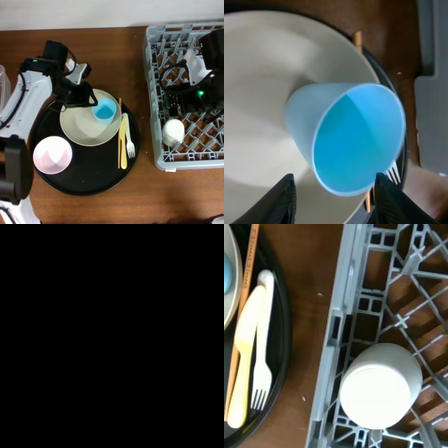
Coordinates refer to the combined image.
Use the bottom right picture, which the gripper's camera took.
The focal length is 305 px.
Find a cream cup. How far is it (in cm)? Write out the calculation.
Location: (380, 386)
Endpoints: (349, 365), (410, 406)
Apparent size = sqrt((410 - 349)^2 + (406 - 365)^2) = 73 px
Real size ≈ 5.7 cm
Distance from the camera = focal length * real size / apparent size = 305 * 5.7 / 73 = 23.8 cm
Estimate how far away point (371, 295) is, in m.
0.324
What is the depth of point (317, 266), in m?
0.340
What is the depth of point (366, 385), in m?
0.241
